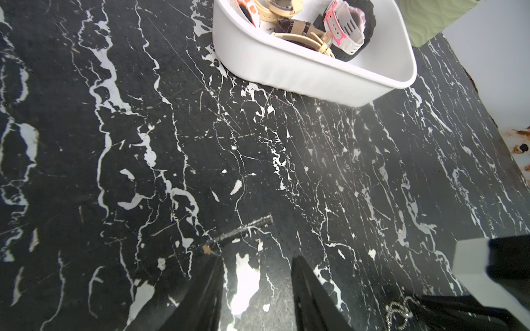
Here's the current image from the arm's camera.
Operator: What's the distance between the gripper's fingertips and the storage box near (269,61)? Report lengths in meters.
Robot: 0.159
